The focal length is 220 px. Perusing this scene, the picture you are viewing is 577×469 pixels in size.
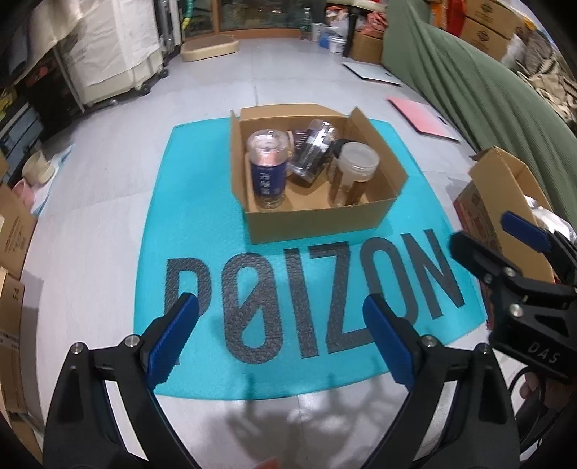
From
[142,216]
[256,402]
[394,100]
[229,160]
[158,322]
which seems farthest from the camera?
[394,100]

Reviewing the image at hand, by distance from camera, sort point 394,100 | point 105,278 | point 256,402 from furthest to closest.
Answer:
1. point 394,100
2. point 105,278
3. point 256,402

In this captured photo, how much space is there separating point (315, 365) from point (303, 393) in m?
0.045

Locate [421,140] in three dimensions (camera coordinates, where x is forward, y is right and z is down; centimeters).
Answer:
(56.6, 44.6, -29.4)

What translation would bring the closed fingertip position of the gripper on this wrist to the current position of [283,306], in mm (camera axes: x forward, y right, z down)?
(178, 3, 72)

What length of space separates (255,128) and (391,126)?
15.96 inches

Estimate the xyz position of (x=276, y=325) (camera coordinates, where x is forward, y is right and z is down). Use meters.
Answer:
(0.293, -0.008, 0.132)

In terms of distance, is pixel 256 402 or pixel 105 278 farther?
pixel 105 278

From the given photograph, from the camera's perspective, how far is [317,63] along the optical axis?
89.3cm

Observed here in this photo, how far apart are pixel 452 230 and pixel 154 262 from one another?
59.1 centimetres

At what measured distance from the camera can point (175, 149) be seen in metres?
0.473

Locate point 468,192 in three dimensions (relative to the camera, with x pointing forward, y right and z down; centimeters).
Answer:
(37.3, 43.3, -9.2)

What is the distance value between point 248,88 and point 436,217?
28.77 inches

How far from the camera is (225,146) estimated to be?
47.7cm

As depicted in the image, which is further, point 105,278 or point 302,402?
point 105,278

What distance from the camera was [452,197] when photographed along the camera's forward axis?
44.8 centimetres

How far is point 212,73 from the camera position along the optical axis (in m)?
0.801

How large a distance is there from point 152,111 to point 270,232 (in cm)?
68.9

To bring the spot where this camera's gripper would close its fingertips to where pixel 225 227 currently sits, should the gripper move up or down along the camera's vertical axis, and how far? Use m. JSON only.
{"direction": "up", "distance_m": 0.042}

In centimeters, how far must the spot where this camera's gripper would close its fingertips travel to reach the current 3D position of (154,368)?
8.5

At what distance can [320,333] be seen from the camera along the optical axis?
11.34 inches

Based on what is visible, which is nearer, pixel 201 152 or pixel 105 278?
pixel 105 278

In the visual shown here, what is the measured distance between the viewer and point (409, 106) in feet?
2.170

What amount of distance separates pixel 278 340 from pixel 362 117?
416 mm

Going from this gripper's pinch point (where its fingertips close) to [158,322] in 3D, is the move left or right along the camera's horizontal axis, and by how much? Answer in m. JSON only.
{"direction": "left", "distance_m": 0.055}

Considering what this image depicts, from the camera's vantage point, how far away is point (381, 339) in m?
0.088

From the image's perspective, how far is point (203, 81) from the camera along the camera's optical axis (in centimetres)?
74.0
